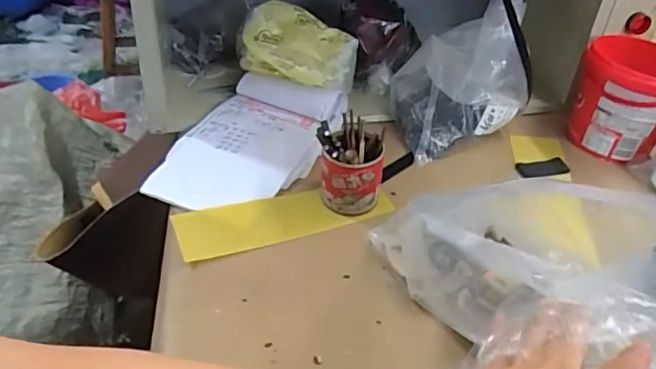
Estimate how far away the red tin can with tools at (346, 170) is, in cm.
58.1
